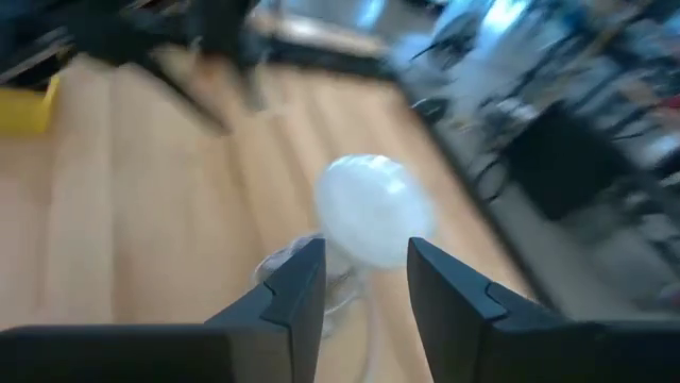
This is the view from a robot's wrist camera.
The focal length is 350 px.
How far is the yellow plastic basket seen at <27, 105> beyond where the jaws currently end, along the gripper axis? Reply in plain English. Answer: Along where the gripper points, the separation between its tips and the yellow plastic basket seen at <27, 105> is 223 millimetres.
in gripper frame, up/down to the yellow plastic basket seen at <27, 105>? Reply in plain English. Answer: In the tool frame, the up-or-down offset from the tool line to the yellow plastic basket seen at <27, 105> is 22 millimetres up.
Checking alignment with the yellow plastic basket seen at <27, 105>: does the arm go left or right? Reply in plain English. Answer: To line up with the yellow plastic basket seen at <27, 105>, the gripper must shift left.
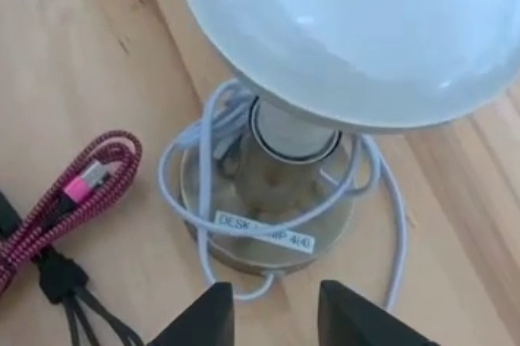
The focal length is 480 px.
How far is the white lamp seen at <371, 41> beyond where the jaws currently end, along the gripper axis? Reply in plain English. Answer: Along where the gripper points, the separation between its tips and the white lamp seen at <371, 41> is 17 millimetres.
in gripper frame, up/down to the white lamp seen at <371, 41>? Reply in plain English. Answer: In the tool frame, the up-or-down offset from the tool line to the white lamp seen at <371, 41> is 56 millimetres up.
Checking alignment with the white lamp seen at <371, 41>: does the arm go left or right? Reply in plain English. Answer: To line up with the white lamp seen at <371, 41>, the gripper must shift right.
